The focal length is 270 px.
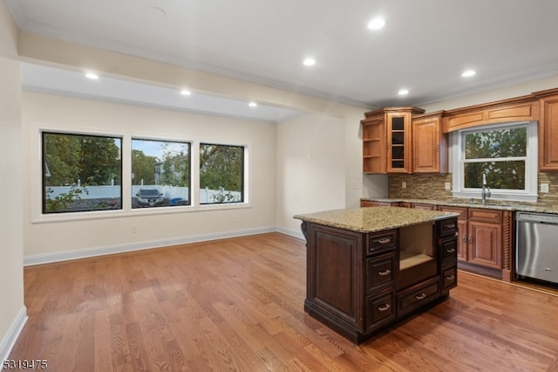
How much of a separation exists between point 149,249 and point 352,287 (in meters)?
4.07

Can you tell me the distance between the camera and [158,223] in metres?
5.17

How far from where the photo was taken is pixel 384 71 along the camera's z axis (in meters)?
3.59

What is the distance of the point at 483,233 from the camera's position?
3.59 metres

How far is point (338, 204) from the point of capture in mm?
5023

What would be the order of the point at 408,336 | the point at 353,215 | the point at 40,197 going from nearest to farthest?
the point at 408,336
the point at 353,215
the point at 40,197

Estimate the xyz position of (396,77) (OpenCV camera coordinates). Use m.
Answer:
(1.62, -1.50, 3.80)

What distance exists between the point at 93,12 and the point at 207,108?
3.02 m

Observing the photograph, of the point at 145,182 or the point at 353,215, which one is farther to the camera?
the point at 145,182

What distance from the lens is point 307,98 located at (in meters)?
4.31

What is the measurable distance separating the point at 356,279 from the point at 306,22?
224 cm

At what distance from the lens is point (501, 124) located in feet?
12.9

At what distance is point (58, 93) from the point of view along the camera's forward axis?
425 centimetres

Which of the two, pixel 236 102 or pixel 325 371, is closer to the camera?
pixel 325 371

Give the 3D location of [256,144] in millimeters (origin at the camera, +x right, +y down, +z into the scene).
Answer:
(-517, -962, 6387)

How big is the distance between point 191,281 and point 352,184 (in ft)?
10.3

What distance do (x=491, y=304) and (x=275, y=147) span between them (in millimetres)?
4974

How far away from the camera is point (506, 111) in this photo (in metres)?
3.74

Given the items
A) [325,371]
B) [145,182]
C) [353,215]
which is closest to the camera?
[325,371]

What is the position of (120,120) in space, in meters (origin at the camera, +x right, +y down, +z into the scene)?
(-2.75, -1.15, 4.79)

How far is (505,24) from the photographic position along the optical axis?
2.49m

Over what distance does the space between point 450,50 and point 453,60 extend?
325 millimetres

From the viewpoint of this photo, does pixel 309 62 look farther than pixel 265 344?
Yes
